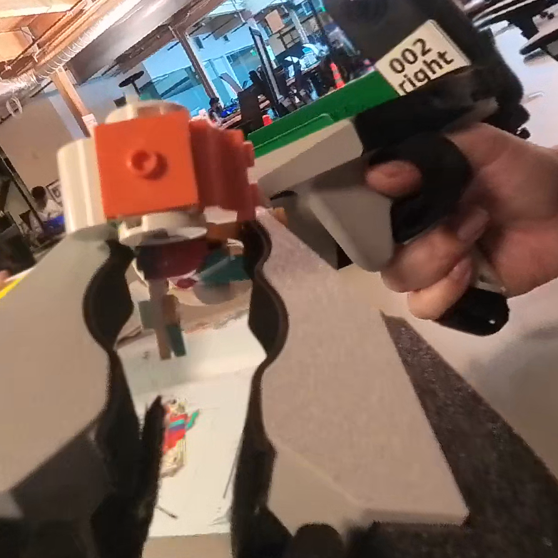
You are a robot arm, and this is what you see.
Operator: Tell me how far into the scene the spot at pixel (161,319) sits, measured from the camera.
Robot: 12.5 cm
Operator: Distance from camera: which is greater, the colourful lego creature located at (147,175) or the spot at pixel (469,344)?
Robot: the spot at pixel (469,344)
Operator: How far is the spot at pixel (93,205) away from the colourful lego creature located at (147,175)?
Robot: 1.3 cm
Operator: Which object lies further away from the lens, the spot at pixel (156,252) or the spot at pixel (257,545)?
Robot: the spot at pixel (257,545)
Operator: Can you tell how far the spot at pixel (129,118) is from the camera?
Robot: 8.1 cm
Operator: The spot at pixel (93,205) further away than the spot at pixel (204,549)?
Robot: no
